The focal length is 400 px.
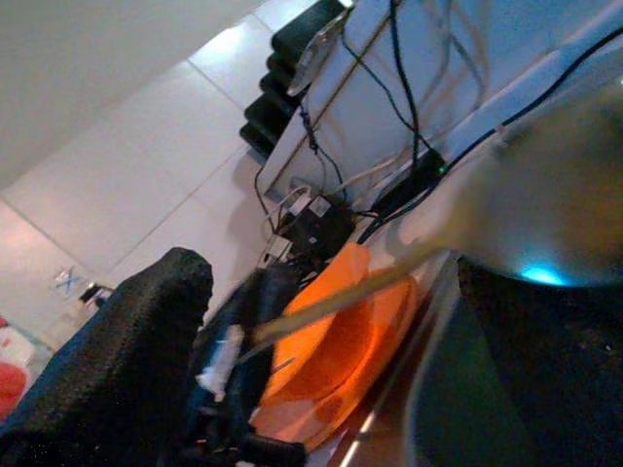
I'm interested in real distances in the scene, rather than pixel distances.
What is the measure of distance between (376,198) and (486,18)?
0.32 meters

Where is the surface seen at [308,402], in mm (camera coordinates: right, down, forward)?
(-3, 167, 371)

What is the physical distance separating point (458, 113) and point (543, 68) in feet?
0.39

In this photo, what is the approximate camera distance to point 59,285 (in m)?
0.80

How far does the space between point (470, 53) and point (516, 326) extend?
46.1cm

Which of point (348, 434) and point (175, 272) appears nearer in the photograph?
point (175, 272)

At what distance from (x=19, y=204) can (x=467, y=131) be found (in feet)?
2.92

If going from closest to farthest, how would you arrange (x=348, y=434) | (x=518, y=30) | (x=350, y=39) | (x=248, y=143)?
(x=348, y=434) < (x=518, y=30) < (x=350, y=39) < (x=248, y=143)

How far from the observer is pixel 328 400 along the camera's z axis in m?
0.34

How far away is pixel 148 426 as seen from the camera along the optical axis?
6.5 cm

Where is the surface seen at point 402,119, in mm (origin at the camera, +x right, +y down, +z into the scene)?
(128, -155, 544)

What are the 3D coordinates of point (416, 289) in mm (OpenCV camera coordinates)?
(92, 53, 339)

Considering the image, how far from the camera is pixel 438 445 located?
0.783ft

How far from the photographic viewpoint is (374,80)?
1.750 ft

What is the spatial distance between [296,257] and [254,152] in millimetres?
357

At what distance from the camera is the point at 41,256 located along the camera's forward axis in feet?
2.65

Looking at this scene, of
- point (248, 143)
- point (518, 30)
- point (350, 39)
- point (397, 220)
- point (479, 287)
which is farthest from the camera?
point (248, 143)

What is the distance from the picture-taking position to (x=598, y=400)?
0.06m

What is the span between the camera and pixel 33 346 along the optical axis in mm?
742

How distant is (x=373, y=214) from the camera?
0.71 m

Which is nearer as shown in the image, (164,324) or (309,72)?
(164,324)

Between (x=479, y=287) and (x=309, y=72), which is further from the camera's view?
(x=309, y=72)

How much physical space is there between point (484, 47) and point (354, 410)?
40.5 cm
